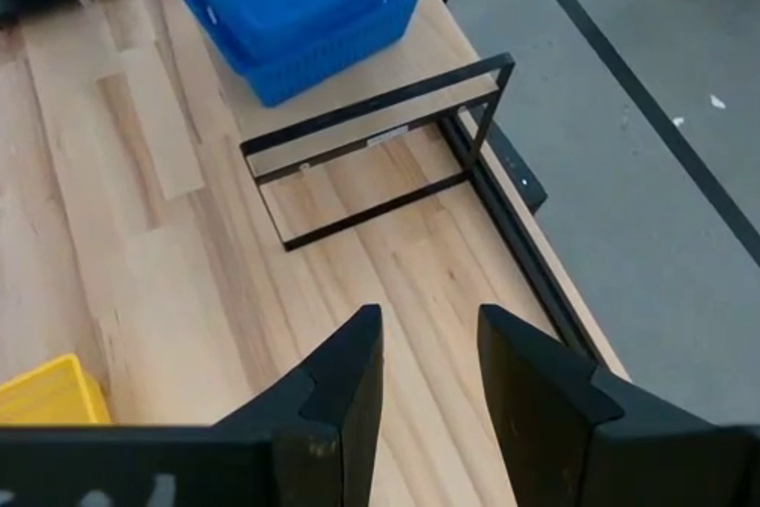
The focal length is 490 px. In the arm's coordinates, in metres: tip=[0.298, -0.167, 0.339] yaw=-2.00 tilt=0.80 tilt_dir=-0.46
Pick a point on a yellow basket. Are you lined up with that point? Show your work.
Yellow basket: pixel (50, 396)
Going straight down, the gripper lands at: (386, 429)
Error right in the picture ≈ -0.280 m
Error up in the picture ≈ 0.020 m
Picture right, in the arm's axes = (cos(yaw), sin(yaw)) = (cos(-2.00), sin(-2.00)) = (-0.416, -0.909)
Picture up, in the arm's axes = (-sin(yaw), cos(yaw)) = (0.909, -0.416)
Move = error right × picture right + error up × picture up = -0.280 × (-0.416, -0.909) + 0.020 × (0.909, -0.416) = (0.135, 0.246) m
Target = tip + move = (0.298, -0.167) + (0.135, 0.246) = (0.433, 0.079) m
Distance to move = √(0.135² + 0.246²) = 0.281 m
Lined up (within 0.02 m)? 0.281 ≥ 0.02, so no
